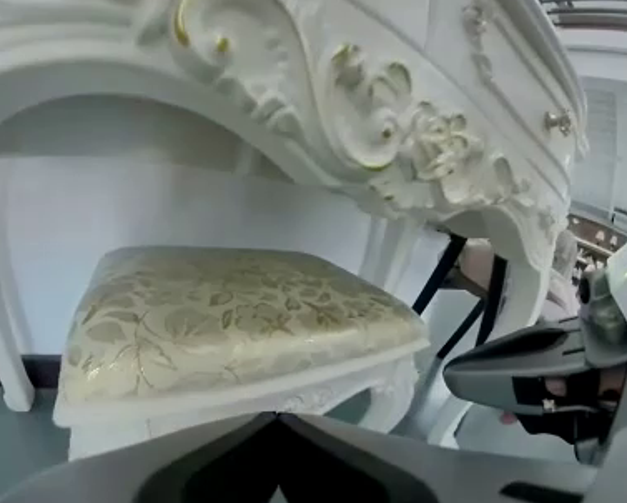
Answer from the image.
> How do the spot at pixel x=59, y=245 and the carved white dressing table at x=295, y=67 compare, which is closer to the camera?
the carved white dressing table at x=295, y=67
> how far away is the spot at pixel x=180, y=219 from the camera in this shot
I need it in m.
about 0.476 m
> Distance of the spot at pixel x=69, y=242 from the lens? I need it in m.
about 0.366 m
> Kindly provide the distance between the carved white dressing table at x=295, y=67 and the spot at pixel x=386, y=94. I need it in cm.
about 4.7 cm
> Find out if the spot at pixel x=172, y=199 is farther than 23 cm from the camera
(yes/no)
yes
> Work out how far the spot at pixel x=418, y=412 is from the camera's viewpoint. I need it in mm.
about 767 mm
